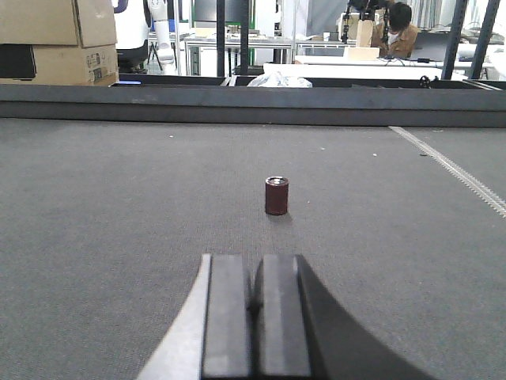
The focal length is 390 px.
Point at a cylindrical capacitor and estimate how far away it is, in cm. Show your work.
Location: (277, 185)
Endpoints: (277, 176), (277, 214)
Size in the image = 214 - 176 = 38 px
Actual size: about 4.9 cm
Distance from the camera = focal length * actual size / size in the image = 390 * 4.9 / 38 = 50.3 cm
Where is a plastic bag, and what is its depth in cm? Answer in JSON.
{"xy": [273, 79], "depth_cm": 165.0}
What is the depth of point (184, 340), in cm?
7.9
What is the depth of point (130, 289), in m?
0.358
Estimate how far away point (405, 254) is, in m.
0.419
